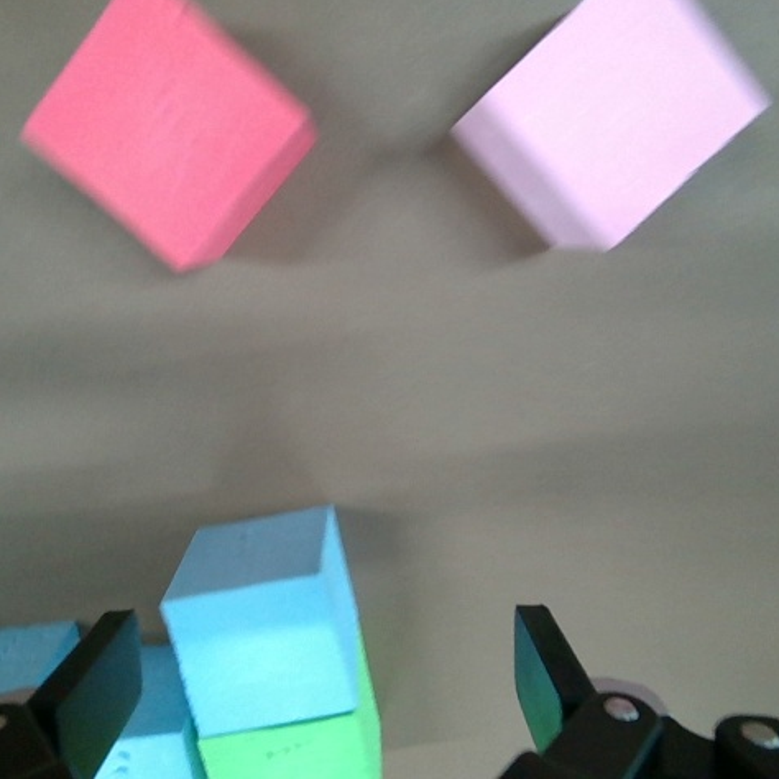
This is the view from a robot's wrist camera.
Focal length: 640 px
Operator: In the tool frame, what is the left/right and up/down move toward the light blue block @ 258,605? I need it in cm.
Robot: left by 2.8; down by 2.5
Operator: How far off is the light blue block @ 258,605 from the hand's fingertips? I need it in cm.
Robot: 7.0
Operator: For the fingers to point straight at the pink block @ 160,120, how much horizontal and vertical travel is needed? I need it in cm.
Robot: left by 5.0; up by 13.4
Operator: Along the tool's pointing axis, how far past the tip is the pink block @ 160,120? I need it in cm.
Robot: 3.6
